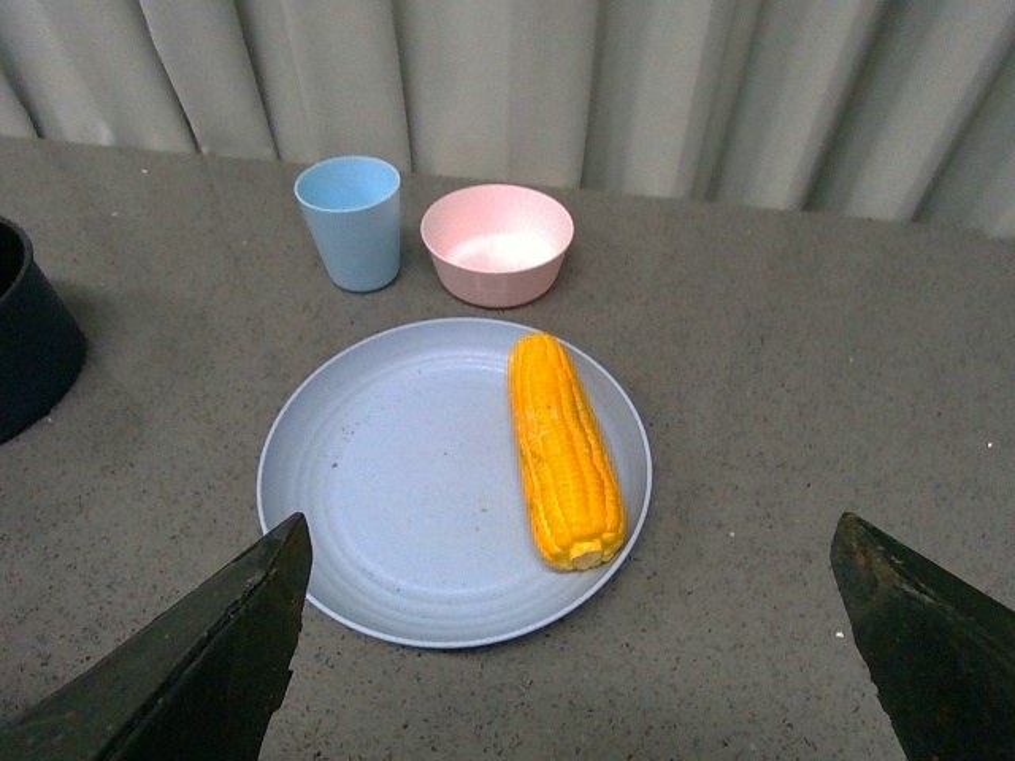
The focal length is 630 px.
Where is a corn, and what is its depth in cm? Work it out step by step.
Position in the image: (573, 492)
Edge pixels: (518, 461), (603, 441)
Size in the image = sqrt((603 - 518)**2 + (461 - 441)**2) = 87 px
Actual size ~ 4.8 cm
Depth = focal length * actual size / size in the image = 630 * 4.8 / 87 = 34.8 cm
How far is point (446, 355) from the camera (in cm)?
44.4
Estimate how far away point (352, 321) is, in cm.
48.8
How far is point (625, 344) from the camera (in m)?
0.471
